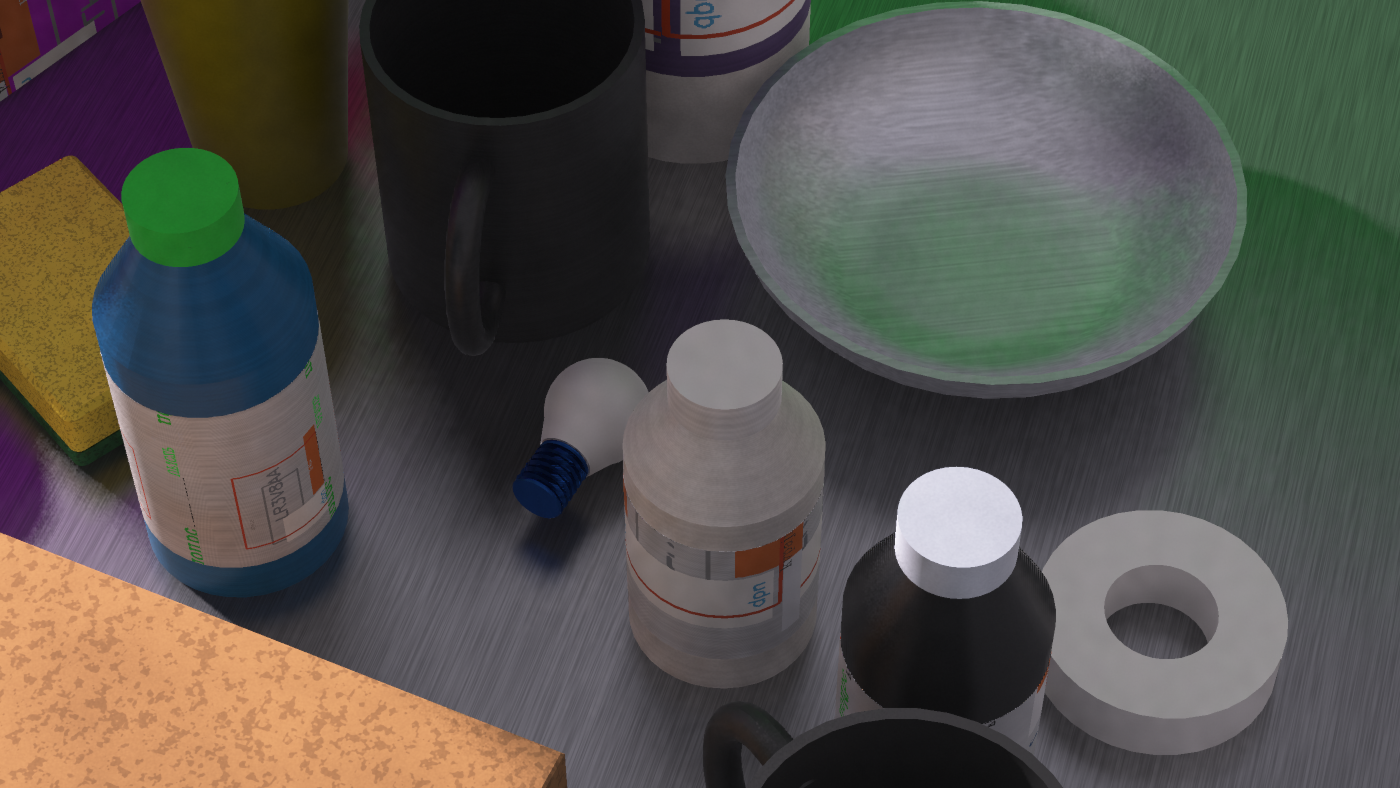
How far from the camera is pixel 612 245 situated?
0.88 metres

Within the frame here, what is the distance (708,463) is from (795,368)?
0.14m

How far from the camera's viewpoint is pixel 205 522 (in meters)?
0.80

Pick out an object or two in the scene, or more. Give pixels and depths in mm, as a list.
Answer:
- bulb [578,432]: 837 mm

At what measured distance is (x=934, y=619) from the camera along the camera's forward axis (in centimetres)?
69.7

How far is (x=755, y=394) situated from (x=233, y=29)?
22.0 centimetres

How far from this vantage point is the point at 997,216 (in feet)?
3.01

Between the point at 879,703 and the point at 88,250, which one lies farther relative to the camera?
the point at 88,250

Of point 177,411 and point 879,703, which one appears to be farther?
point 177,411

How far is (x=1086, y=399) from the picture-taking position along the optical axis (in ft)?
2.88

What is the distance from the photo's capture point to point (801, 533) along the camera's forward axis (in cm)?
77.0

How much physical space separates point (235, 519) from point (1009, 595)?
0.23 m

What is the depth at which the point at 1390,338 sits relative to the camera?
2.927 ft

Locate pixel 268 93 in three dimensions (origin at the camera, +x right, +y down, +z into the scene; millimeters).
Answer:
(-132, -92, 879)

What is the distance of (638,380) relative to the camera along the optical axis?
2.786 ft

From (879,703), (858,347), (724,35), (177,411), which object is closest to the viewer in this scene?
(879,703)

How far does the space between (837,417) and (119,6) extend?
0.971 feet

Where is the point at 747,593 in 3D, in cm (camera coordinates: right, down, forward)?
(1.3, 5.4, 77.7)
